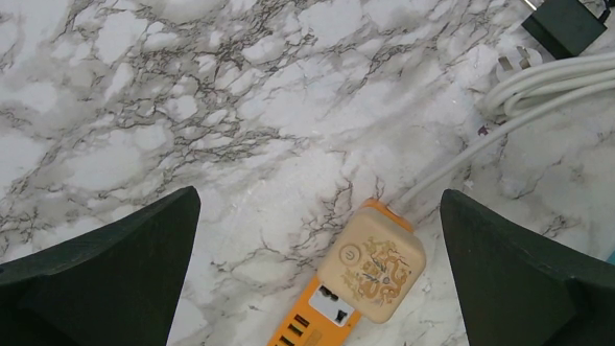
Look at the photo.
### Coming at the black plug adapter near column 565, row 27 from the side nearest the gripper: is that from the right or left in the image?
Left

### Does nudging the black plug adapter near column 565, row 27 on its right side, as the camera sees it, move it farther or closer, relative to the yellow cube adapter near column 374, row 262?
Closer

